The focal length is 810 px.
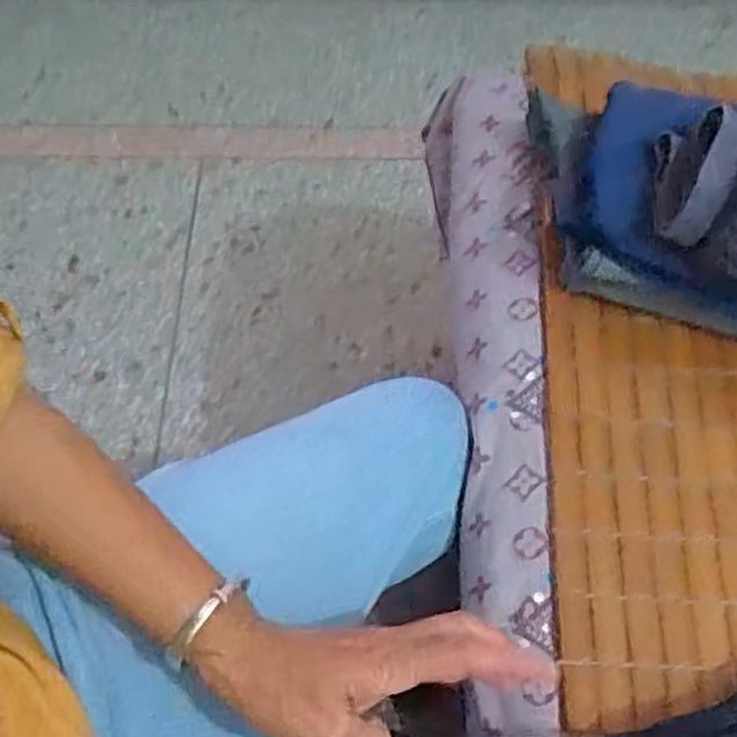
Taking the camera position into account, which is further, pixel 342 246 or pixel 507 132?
pixel 342 246

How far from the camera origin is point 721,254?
0.527 metres

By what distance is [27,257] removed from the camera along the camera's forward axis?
1313 millimetres

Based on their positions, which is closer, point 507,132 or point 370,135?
point 507,132

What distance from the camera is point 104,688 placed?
0.394 m

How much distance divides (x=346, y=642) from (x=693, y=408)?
0.320 meters

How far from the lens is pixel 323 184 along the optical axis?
134.2 cm

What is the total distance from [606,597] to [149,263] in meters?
0.952

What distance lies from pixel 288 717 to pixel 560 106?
0.511 meters

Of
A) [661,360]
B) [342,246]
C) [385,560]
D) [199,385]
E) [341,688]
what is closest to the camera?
[341,688]

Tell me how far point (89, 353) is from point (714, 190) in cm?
93.5

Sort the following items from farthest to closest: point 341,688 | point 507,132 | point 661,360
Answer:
point 507,132
point 661,360
point 341,688

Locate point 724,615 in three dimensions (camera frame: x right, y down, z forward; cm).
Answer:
(22.4, 15.5, 48.7)

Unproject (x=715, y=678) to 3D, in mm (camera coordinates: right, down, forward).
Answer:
(209, 187, 466)

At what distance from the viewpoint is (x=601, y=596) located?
493mm

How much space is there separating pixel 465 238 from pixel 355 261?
0.632 m

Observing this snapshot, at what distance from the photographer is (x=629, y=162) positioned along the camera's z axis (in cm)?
59.0

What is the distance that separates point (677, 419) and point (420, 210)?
0.813 meters

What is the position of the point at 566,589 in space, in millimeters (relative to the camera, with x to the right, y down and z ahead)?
(124, 139, 493)

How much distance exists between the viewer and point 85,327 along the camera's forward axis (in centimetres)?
122.0

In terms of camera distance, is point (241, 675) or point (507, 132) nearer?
point (241, 675)

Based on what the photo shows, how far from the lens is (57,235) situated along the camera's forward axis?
1336 mm

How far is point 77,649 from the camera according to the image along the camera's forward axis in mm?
394
